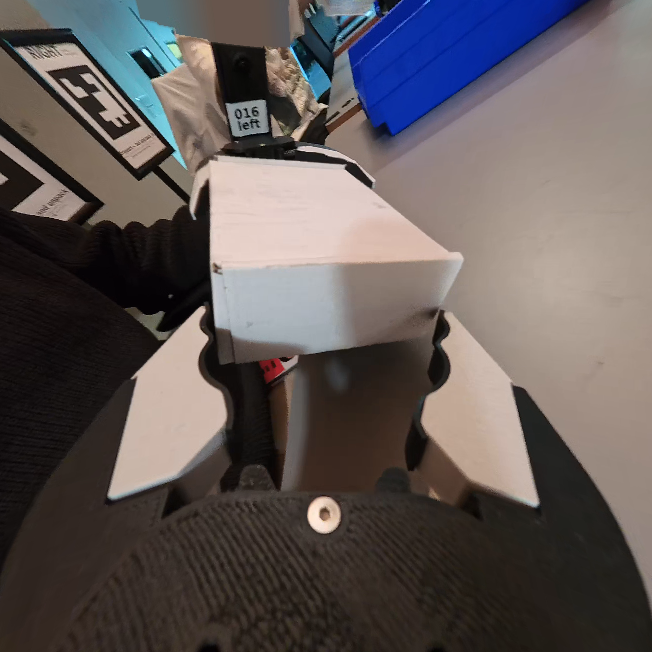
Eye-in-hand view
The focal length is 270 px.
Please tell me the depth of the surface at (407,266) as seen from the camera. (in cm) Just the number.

11.5

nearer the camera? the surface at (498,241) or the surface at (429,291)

surface at (429,291)

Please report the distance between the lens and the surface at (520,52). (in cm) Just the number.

33.8

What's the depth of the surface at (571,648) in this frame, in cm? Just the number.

3.7

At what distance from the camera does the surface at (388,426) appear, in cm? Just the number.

16.2

